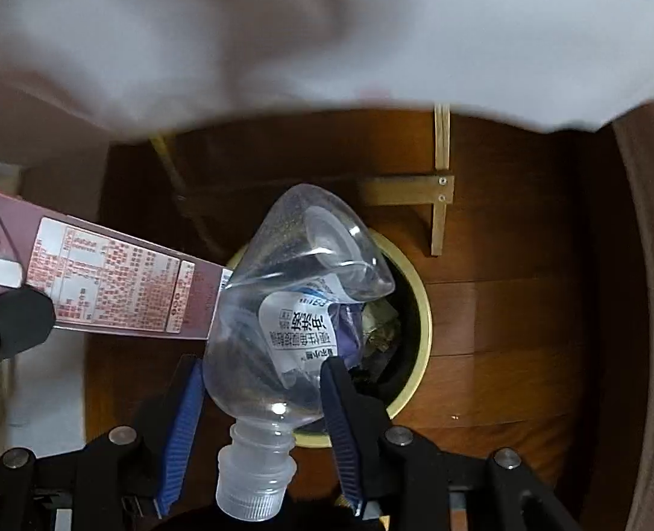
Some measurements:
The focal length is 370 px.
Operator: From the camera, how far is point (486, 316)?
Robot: That's 56.0 centimeters.
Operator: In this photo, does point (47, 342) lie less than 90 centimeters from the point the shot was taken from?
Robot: yes
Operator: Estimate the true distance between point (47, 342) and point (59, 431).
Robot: It's about 18.9 centimeters.
